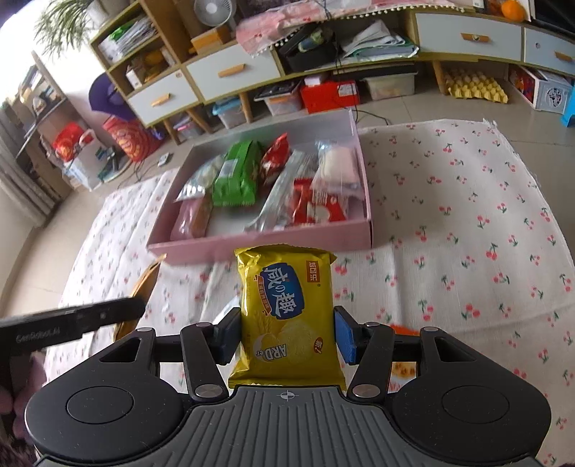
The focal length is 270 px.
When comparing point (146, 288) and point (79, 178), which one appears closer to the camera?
point (146, 288)

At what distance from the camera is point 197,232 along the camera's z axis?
0.313 m

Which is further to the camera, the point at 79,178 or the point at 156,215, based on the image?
the point at 79,178

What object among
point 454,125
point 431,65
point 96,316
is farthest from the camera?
point 431,65

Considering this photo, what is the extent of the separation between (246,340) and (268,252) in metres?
0.046

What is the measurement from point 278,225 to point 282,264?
0.143 m

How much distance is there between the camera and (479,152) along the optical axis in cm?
26.0

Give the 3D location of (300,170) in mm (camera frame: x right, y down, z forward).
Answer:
(14, -89, 299)

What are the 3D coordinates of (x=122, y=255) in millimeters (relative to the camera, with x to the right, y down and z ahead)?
(-270, 13, 377)

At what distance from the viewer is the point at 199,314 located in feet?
0.883

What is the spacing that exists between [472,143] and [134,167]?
164.2cm

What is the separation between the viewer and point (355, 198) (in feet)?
0.836

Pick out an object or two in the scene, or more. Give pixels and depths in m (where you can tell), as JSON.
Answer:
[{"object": "yellow cracker packet", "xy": [287, 309], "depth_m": 0.125}, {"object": "gold bar", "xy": [143, 284], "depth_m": 0.193}, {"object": "pink box", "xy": [251, 243]}, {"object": "orange packet", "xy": [402, 366]}]

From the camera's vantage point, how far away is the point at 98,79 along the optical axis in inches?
36.90

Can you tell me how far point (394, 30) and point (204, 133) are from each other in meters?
1.034

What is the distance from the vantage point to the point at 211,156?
40.0 cm

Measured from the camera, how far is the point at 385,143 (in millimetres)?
327

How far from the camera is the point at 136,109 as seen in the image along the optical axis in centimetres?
105.8
